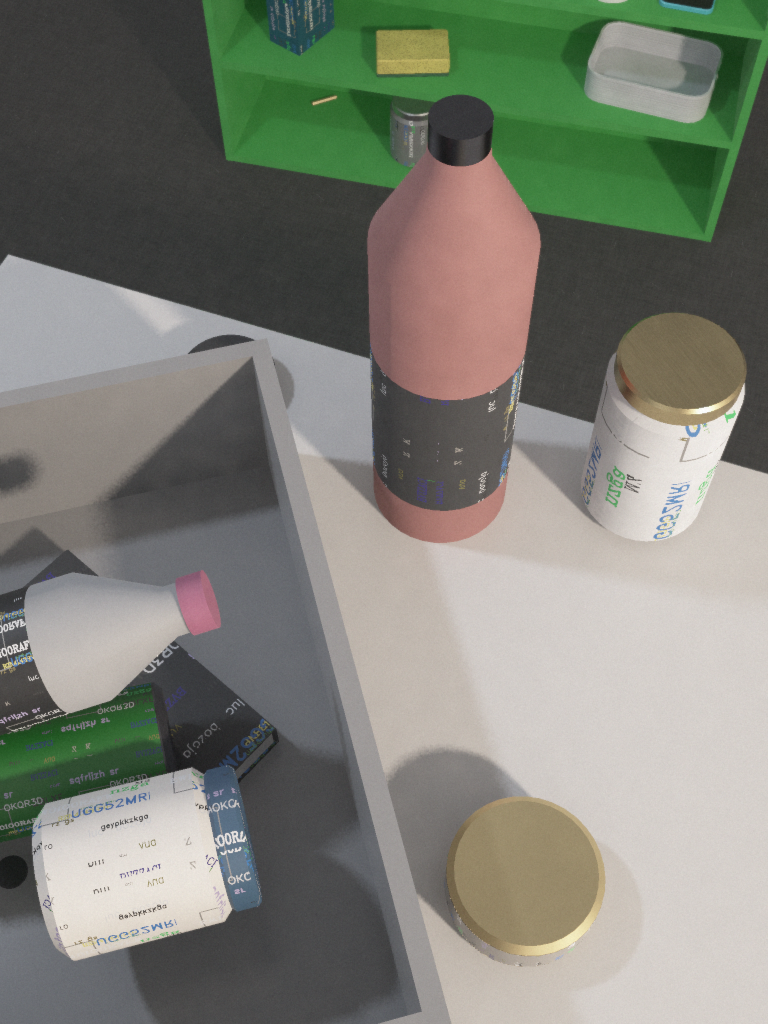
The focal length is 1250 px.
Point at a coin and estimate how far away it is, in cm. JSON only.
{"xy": [12, 871], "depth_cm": 69.5}
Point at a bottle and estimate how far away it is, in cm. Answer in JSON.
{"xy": [89, 639], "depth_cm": 59.2}
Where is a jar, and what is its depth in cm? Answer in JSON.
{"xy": [662, 425], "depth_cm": 70.3}
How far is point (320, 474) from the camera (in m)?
0.838
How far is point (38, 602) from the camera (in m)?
0.599
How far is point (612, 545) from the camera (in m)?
0.808
